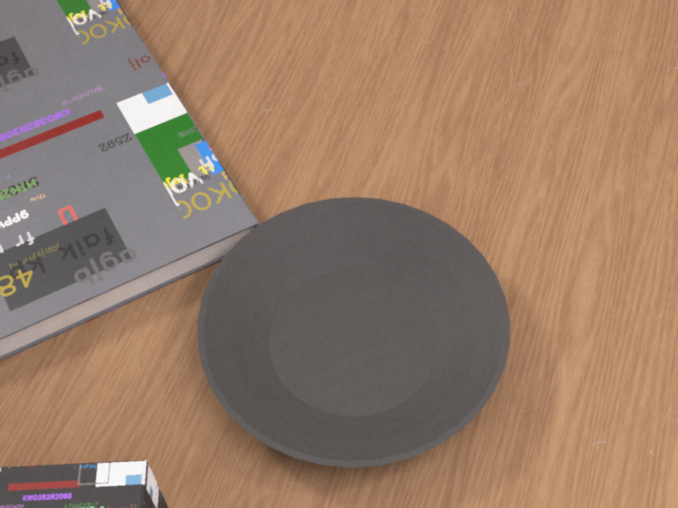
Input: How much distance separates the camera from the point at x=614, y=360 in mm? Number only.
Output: 472
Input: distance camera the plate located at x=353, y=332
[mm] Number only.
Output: 479
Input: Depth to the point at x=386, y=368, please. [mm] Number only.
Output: 467
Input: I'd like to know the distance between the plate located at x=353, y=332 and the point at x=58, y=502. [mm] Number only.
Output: 172
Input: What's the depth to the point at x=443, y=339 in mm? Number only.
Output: 474
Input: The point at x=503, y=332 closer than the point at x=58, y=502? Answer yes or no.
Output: No
